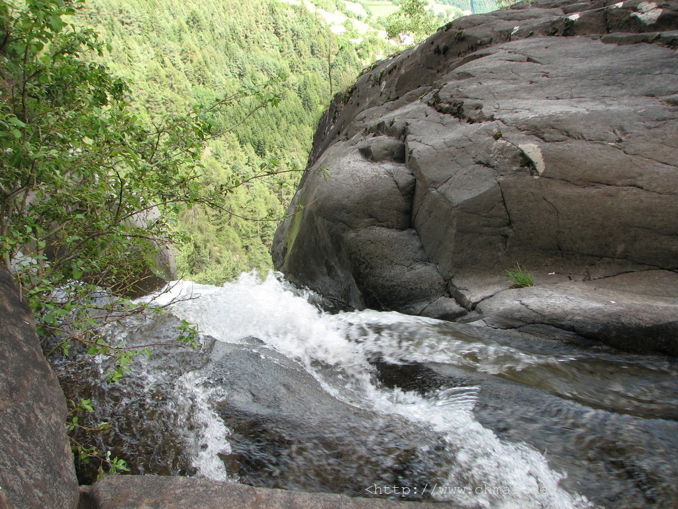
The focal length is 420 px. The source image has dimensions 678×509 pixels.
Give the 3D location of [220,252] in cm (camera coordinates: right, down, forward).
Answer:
(-1160, -23, 4078)

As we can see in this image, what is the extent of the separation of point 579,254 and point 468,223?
1.43 m

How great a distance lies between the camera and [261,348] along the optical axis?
4.62 meters

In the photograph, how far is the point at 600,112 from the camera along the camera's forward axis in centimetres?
575

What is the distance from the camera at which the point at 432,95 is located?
830 centimetres

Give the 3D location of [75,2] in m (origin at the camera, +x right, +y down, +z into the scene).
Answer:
(-1.72, -1.64, 2.71)

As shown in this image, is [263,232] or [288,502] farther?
[263,232]

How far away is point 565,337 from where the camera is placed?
4.24m

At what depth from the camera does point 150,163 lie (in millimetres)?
3299

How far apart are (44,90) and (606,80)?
23.7ft

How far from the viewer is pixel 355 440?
3.03 metres

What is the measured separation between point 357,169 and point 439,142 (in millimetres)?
1477

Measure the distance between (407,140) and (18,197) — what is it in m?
5.99

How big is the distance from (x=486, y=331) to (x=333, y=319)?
2096 millimetres

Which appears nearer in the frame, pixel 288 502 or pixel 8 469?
pixel 8 469

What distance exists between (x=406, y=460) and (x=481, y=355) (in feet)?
5.28

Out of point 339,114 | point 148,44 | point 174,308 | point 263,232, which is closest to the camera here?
point 174,308

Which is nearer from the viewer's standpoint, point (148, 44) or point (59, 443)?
point (59, 443)

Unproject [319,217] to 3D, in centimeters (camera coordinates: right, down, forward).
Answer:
(-36, -68, 760)

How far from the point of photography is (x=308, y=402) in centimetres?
354

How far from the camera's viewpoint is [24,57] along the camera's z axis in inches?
102

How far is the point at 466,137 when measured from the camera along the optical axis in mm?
6609

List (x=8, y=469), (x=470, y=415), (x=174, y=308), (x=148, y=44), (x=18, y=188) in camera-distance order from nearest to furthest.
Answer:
(x=8, y=469) → (x=18, y=188) → (x=470, y=415) → (x=174, y=308) → (x=148, y=44)
